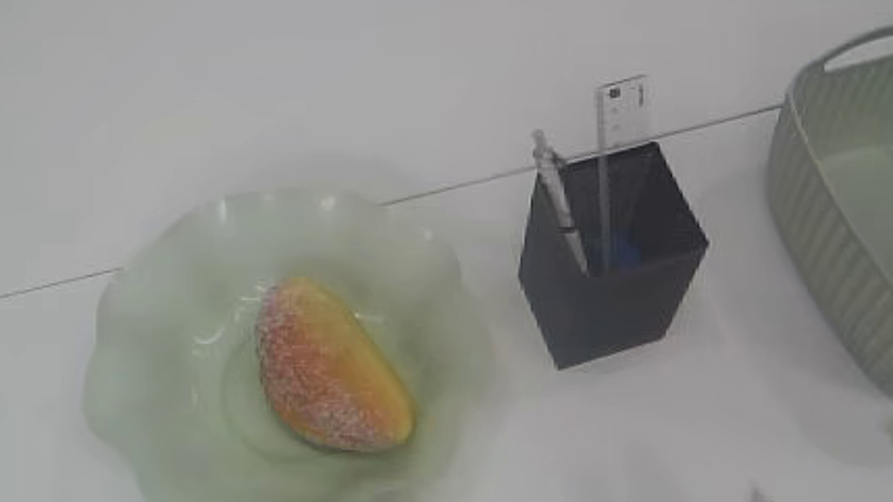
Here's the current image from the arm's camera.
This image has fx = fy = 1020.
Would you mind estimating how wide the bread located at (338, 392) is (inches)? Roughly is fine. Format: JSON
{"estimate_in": 3}
